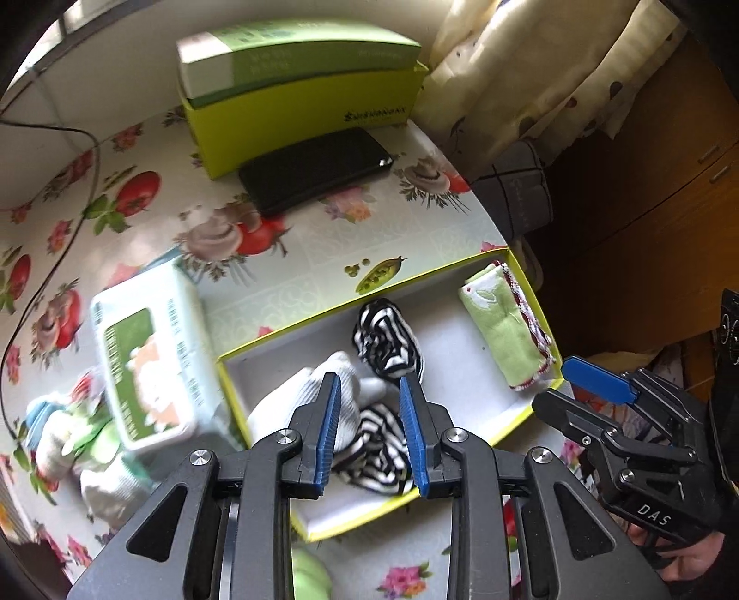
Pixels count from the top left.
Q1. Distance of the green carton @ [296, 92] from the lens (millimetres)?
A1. 208 millimetres.

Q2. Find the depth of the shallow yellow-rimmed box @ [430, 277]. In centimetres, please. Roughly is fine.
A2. 24 centimetres.

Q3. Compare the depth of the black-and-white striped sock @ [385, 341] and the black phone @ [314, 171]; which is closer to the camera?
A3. The black-and-white striped sock.

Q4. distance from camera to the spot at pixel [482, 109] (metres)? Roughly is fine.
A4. 0.33 metres.

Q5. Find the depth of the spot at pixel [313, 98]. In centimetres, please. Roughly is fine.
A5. 23 centimetres.

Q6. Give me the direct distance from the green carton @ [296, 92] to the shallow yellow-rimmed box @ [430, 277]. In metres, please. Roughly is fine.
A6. 0.22 metres.

